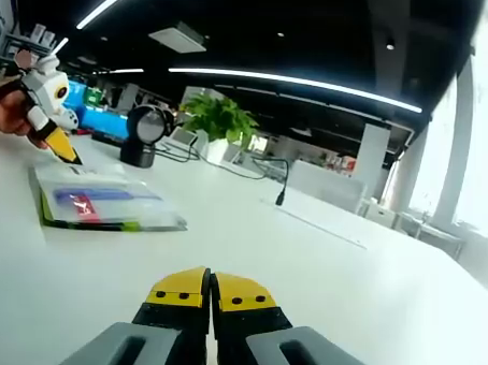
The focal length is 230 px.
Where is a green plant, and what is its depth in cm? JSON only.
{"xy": [217, 121], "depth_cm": 98.2}
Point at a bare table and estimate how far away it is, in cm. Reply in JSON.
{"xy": [346, 304], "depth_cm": 17.0}
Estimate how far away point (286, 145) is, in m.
5.118
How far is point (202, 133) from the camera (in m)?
1.061
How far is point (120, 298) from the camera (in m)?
0.112
